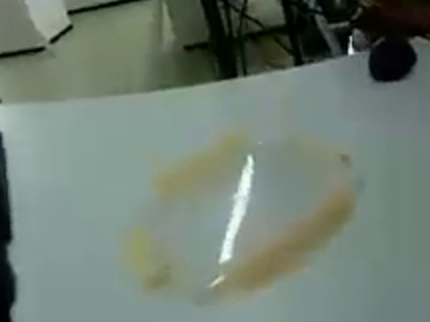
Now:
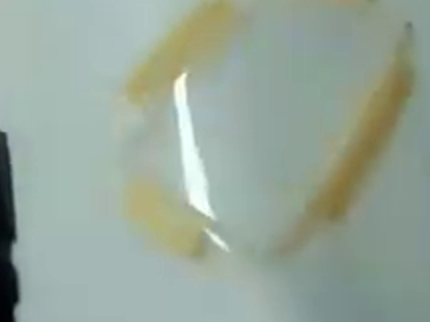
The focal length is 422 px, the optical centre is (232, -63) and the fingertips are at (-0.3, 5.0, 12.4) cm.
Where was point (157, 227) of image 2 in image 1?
[140, 271]
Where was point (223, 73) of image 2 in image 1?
[222, 187]
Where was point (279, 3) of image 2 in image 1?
[278, 152]
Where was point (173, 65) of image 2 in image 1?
[190, 177]
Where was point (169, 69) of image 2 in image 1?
[186, 178]
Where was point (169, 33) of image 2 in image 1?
[194, 156]
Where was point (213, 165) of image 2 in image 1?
[193, 238]
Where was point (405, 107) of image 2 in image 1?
[334, 230]
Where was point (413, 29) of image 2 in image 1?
[364, 183]
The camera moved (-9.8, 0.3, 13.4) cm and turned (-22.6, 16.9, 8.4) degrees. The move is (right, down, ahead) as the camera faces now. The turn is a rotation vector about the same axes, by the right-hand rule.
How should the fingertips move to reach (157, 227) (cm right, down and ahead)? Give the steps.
Same point in image 1: (140, 271)
Lens distortion: too large to triangulate
Depth by eye ≈ 21.1 cm
Right of the camera ≈ -4.6 cm
Down from the camera ≈ 17.7 cm
From the fingertips = (right, down, depth) − fingertips = (-4.6, 17.7, 21.1) − (-0.3, 5.0, 12.4) = (-4.3, 12.7, 8.7) cm
Is that point where the fingertips would close? no
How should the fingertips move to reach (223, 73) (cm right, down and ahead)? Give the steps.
Same point in image 1: (222, 187)
Lens distortion: too large to triangulate
Depth by eye ≈ 30.2 cm
Right of the camera ≈ -0.7 cm
Down from the camera ≈ 10.0 cm
From the fingertips = (right, down, depth) − fingertips = (-0.7, 10.0, 30.2) − (-0.3, 5.0, 12.4) = (-0.4, 5.0, 17.8) cm
Is that point where the fingertips would close? no
